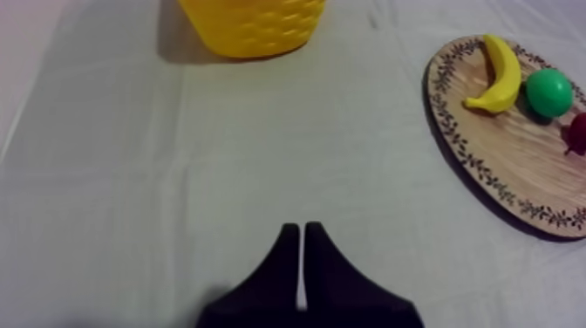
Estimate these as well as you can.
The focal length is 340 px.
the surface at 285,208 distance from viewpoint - 30.0 cm.
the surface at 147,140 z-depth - 33.8 cm.
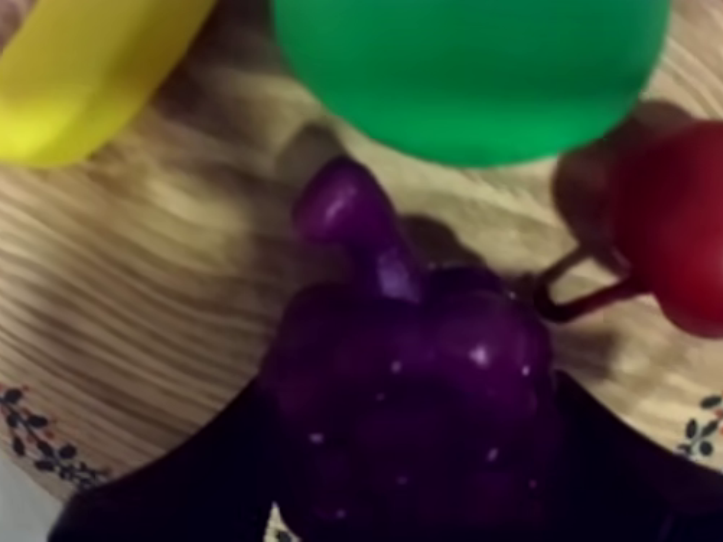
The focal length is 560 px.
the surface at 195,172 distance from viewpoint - 13.4 cm.
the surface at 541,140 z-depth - 8.0 cm.
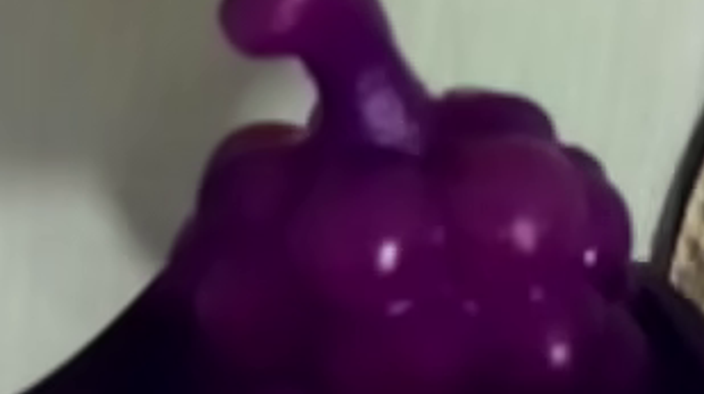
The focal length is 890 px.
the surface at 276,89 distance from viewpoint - 30.1 cm.
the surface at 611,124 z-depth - 31.3 cm.
